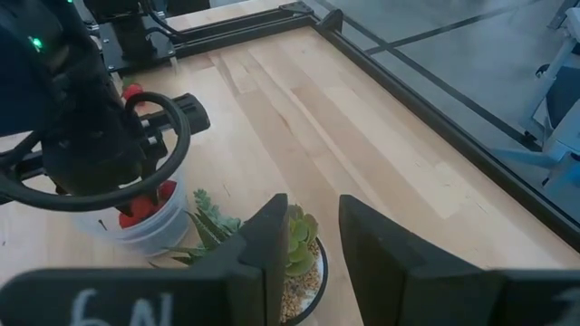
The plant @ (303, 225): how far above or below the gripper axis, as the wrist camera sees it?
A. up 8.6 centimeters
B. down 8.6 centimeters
B

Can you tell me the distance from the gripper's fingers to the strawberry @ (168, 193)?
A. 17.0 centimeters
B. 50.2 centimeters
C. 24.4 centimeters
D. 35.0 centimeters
C

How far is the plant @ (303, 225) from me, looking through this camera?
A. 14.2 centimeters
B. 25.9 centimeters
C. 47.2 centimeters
B

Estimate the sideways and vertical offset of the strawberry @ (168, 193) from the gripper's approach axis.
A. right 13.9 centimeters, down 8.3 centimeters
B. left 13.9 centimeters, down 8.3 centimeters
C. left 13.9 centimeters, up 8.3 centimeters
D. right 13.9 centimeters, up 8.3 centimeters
B

